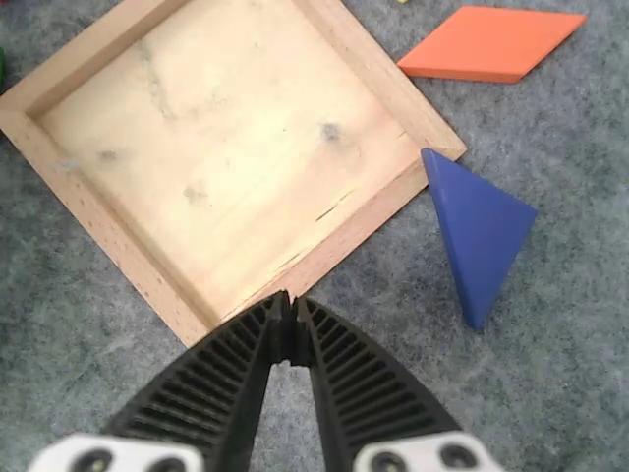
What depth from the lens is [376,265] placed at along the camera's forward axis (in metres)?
0.170

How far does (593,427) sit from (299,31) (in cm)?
18.7

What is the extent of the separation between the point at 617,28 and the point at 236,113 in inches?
6.16

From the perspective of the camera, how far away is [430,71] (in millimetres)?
170

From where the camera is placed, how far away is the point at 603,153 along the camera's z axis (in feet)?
0.574

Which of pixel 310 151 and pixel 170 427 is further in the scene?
pixel 310 151

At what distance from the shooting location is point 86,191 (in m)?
0.163

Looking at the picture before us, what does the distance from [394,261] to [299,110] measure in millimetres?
68

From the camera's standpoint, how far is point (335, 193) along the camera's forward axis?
167 mm

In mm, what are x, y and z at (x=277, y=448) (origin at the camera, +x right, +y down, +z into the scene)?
(-12, 79, 164)

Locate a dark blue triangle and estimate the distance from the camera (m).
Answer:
[476, 231], 0.161 m

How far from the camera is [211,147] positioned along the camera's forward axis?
16.9 cm

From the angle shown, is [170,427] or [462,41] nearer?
[170,427]

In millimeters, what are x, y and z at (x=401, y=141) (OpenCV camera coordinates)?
(35, -35, 171)

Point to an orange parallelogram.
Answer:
[491,42]

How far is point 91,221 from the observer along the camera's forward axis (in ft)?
0.533

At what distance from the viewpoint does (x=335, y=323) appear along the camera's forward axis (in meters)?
0.119

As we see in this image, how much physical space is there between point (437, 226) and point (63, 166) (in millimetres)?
140
